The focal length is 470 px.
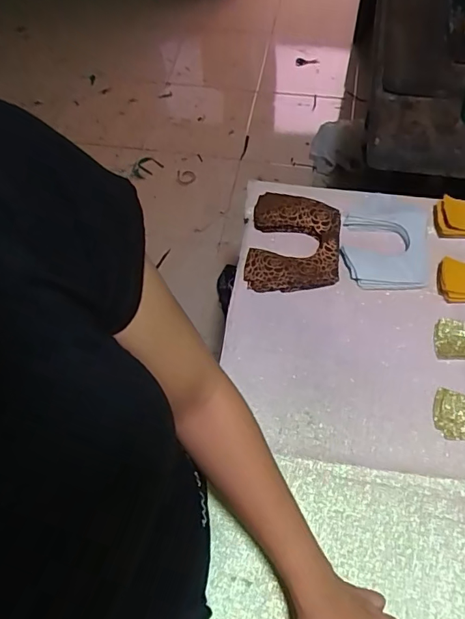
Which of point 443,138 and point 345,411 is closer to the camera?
point 345,411

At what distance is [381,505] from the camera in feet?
1.80

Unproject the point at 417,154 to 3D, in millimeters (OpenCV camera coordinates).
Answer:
(321, -269, 819)

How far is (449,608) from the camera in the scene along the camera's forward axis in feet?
1.62

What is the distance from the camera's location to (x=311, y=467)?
0.57 meters

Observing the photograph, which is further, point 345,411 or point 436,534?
point 345,411

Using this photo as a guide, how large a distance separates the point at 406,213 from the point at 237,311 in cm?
29.6

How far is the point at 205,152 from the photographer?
197.3 cm

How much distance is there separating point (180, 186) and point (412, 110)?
1126mm

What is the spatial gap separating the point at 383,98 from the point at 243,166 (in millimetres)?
1005

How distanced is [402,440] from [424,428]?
0.03m

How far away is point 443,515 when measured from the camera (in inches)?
21.11

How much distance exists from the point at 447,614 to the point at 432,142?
2.377 ft

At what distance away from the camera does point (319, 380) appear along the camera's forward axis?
24.63 inches

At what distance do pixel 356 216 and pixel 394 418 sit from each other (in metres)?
0.31

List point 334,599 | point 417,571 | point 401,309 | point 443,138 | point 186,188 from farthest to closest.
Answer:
1. point 186,188
2. point 443,138
3. point 401,309
4. point 417,571
5. point 334,599

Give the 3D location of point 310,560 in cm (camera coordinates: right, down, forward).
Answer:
(6.8, 21.9, 41.2)

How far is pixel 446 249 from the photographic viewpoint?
2.294ft

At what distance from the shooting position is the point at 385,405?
604 millimetres

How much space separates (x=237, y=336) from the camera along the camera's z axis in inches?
25.94

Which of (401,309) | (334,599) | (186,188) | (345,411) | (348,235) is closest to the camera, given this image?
(334,599)

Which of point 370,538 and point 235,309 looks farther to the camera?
point 235,309

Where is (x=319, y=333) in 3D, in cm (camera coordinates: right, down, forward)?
(12.1, 3.3, 65.7)
